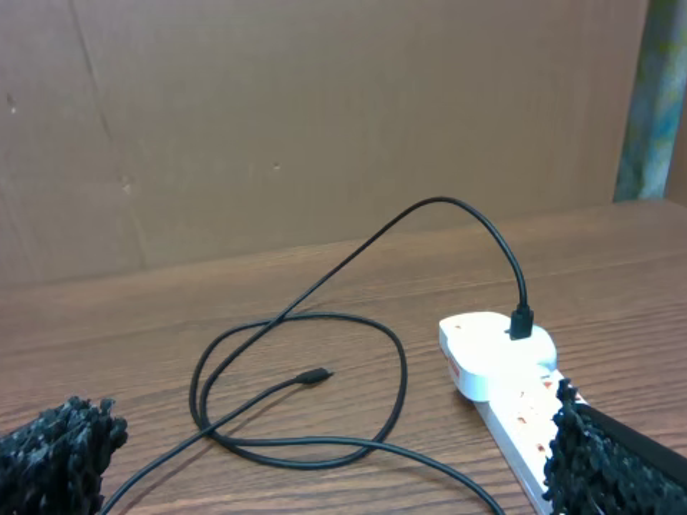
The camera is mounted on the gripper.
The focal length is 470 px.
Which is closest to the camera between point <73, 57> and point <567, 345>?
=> Point <567, 345> is in front.
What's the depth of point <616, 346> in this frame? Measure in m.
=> Its depth is about 0.388 meters.
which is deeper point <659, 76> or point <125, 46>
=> Point <659, 76>.
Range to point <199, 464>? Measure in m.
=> It's about 0.319 meters away.
